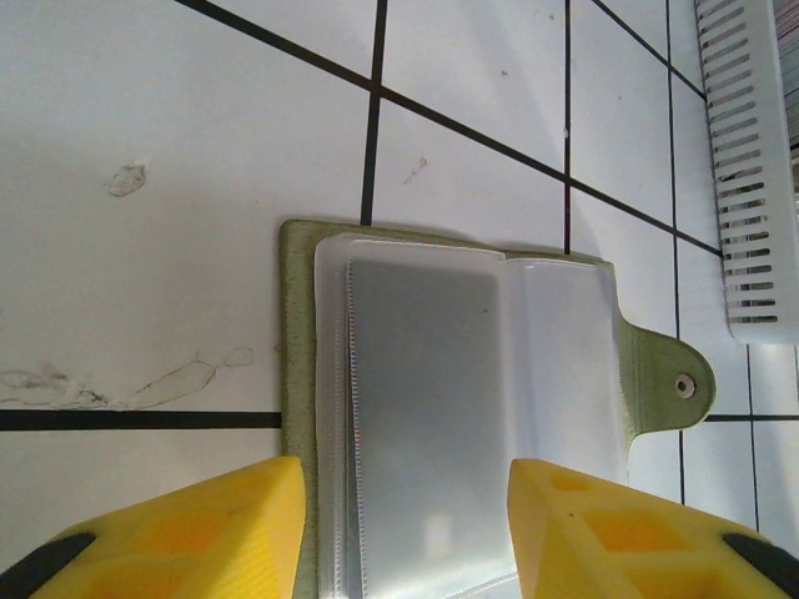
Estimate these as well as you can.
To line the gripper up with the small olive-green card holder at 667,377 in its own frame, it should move 11.2 centimetres right and 4.9 centimetres down.
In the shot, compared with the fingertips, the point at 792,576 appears lower.
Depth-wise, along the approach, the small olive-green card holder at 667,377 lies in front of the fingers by 10.4 centimetres.
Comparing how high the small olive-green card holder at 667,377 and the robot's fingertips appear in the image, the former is higher.
